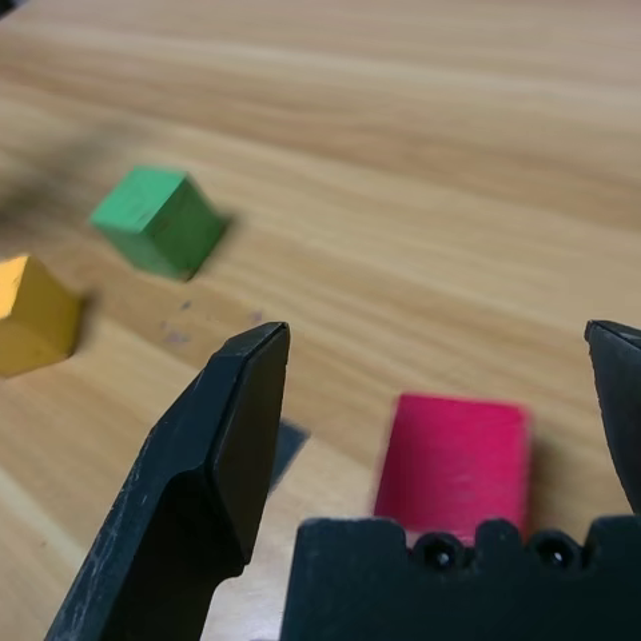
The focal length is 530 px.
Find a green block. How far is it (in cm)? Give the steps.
Location: (156, 217)
Edge pixels: (121, 181), (202, 261)
Apparent size = √((202 − 121)² + (261 − 181)²) = 114 px
Actual size ≈ 5.5 cm
Depth = focal length × actual size / apparent size = 530 × 5.5 / 114 = 25.6 cm
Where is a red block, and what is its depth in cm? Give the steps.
Location: (457, 464)
Edge pixels: (385, 464), (526, 478)
Apparent size = √((526 − 385)² + (478 − 464)²) = 142 px
Actual size ≈ 3.7 cm
Depth = focal length × actual size / apparent size = 530 × 3.7 / 142 = 13.8 cm
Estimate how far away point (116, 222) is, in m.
0.243
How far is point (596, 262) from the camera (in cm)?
21.1
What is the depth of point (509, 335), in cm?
20.2
